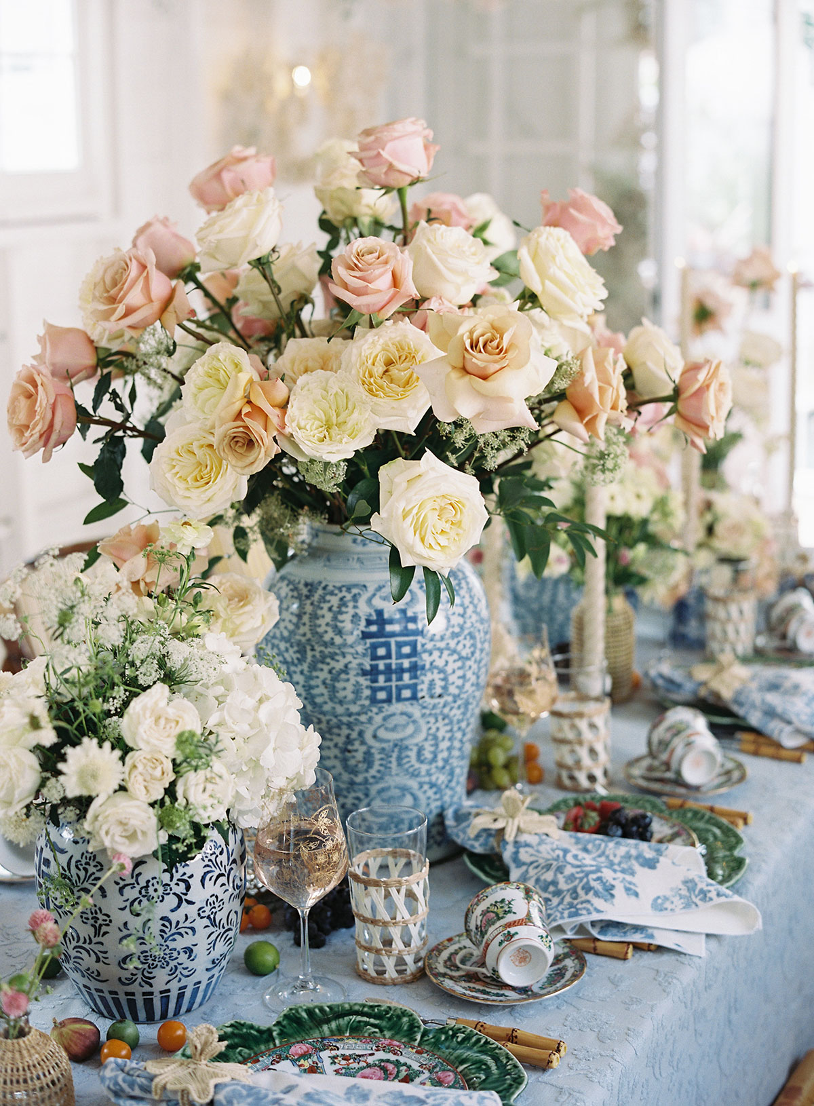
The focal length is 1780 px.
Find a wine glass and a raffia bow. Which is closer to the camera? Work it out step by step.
Wine glass: pixel (303, 874), depth ~ 151.9 cm
Raffia bow: pixel (514, 817), depth ~ 175.4 cm
Depths: 151.9 < 175.4
Closer: wine glass
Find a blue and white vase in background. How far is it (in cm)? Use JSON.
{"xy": [382, 675], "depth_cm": 170.6}
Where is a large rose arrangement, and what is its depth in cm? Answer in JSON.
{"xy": [357, 373], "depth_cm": 154.2}
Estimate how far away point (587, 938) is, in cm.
164.9
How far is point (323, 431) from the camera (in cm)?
154.1
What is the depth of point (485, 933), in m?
1.572
